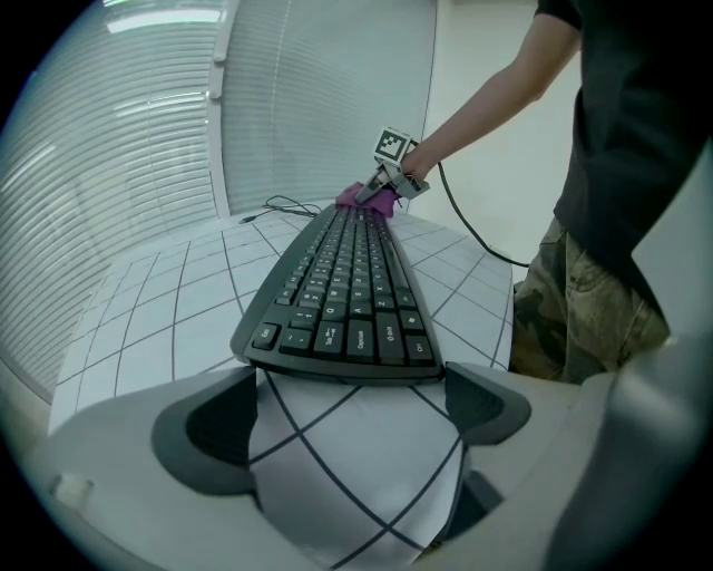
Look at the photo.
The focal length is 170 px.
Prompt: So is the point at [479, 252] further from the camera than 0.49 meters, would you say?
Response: no

